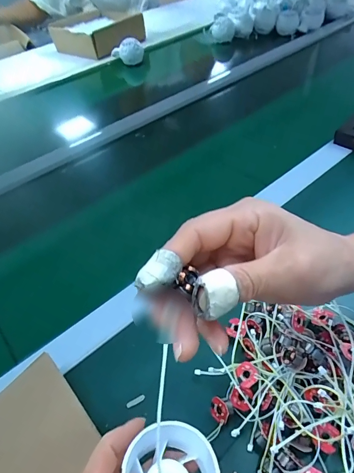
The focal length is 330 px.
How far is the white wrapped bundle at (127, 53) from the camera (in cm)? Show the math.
Endpoints: (115, 48), (140, 63)
Actual size ≈ 8.1 cm
Size in pixels = √((140 − 115)² + (63 − 48)²) = 29 px
Distance from the camera = focal length × actual size ÷ size in pixels = 330 × 8.1 ÷ 29 = 92.2 cm
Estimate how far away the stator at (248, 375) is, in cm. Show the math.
Endpoints: (246, 361), (246, 389)
Actual size ≈ 2.5 cm
Size in pixels = 389 − 361 = 28 px
Distance from the camera = focal length × actual size ÷ size in pixels = 330 × 2.5 ÷ 28 = 29.5 cm
